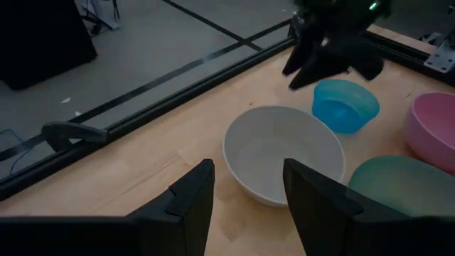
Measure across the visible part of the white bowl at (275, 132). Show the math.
Real span: about 16.4 cm
Edge pixels: (232, 173), (330, 130)
Apparent span = sqrt((330 - 232)^2 + (173 - 130)^2) = 107 px
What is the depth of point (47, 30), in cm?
150.6
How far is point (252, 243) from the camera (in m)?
0.300
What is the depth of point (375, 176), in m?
0.321
